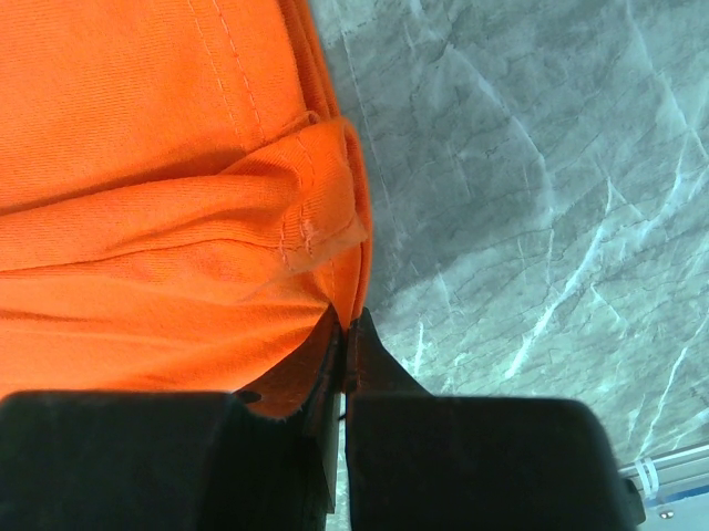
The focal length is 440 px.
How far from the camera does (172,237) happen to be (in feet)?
0.407

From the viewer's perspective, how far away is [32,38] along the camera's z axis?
92 millimetres

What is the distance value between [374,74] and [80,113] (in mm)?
71

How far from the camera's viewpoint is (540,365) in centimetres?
18.7

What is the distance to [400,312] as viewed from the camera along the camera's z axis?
0.157m

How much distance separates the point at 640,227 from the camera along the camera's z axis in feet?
0.464

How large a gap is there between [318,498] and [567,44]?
4.33 inches

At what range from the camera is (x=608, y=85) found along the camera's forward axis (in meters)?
0.109

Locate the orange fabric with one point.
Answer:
(144, 221)

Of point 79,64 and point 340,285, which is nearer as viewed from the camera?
point 79,64

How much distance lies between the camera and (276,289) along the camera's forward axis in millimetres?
136

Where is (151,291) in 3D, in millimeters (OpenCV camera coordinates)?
(-66, 9, 136)

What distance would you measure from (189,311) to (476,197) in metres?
0.098

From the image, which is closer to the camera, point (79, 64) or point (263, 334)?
point (79, 64)

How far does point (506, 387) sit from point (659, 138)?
11.9 cm

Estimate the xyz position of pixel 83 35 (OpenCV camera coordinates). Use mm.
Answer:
(-60, -49, 92)

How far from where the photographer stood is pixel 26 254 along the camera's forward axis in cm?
12.4

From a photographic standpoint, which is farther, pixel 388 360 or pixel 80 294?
pixel 80 294
